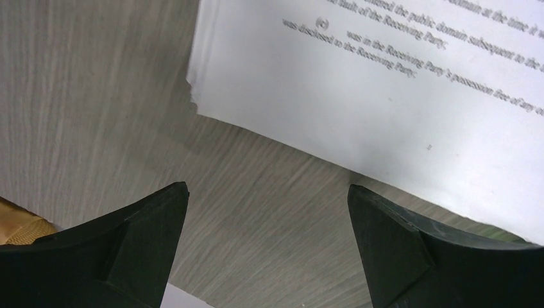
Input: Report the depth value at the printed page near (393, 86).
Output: ~11.9 centimeters.
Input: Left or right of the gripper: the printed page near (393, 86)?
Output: Right.
